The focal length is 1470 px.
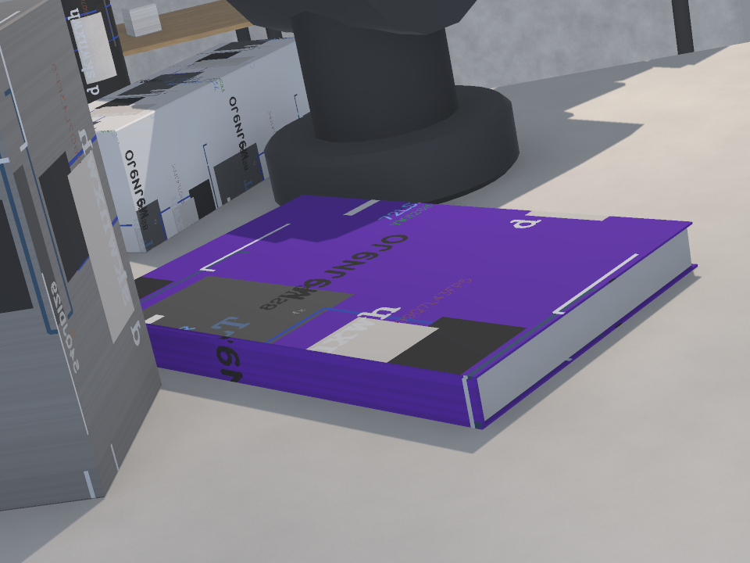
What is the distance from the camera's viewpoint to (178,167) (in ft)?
2.695

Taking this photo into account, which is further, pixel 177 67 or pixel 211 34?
pixel 211 34

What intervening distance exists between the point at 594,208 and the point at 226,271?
0.611ft

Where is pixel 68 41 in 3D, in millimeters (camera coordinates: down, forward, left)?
(-92, 567, 118)

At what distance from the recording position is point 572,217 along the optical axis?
660 millimetres

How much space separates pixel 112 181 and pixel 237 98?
0.363 ft

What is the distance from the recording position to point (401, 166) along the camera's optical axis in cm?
77.1

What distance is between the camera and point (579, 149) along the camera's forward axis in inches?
32.67

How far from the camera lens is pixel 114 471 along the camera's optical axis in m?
0.546

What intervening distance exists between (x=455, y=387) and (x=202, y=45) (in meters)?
3.904

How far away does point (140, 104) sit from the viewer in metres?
0.827

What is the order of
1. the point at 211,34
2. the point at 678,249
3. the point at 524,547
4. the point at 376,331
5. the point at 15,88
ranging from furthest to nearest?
the point at 211,34
the point at 678,249
the point at 376,331
the point at 15,88
the point at 524,547

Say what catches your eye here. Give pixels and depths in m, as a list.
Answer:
- box [195,134]: 0.834 m

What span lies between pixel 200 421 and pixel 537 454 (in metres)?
0.147

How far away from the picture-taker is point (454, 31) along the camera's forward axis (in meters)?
3.913

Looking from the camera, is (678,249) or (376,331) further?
(678,249)

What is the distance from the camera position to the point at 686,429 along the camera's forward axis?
49.7 centimetres

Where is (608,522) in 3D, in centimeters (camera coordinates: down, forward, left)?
(7.4, 45.1, -7.2)
